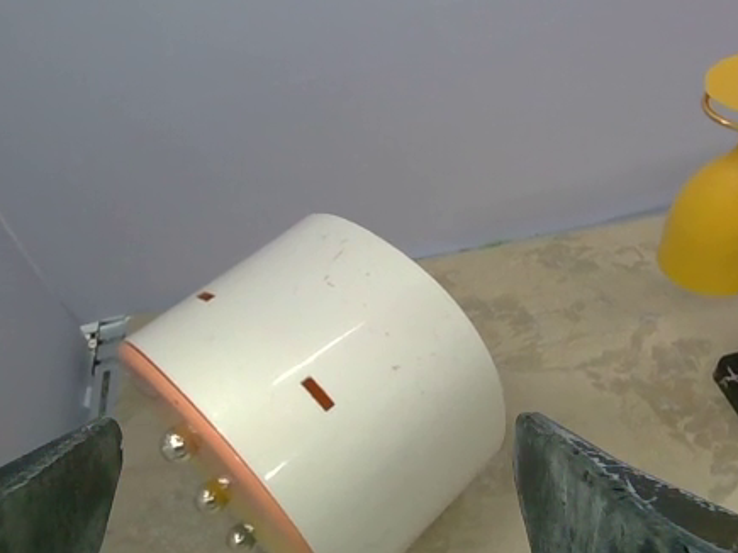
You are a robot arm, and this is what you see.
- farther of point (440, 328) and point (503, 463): point (503, 463)
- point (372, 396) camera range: 38 cm
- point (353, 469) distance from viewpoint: 37 cm
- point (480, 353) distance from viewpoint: 42 cm
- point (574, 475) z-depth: 11 cm
